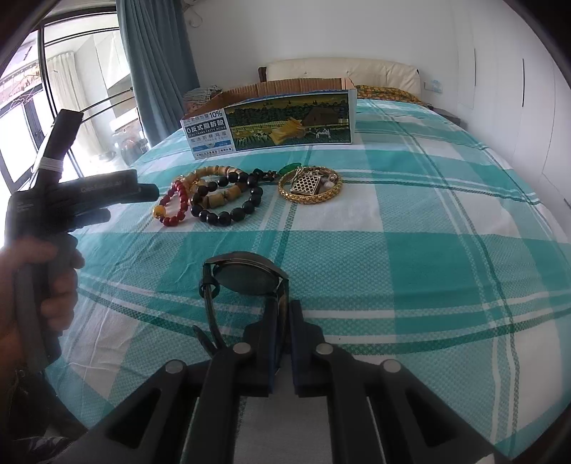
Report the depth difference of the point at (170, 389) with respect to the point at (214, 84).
-1959 millimeters
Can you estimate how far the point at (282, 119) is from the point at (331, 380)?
318 millimeters
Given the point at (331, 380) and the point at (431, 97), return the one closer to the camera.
the point at (331, 380)
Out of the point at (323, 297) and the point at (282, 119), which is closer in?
the point at (323, 297)
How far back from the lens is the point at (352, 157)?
261 millimeters
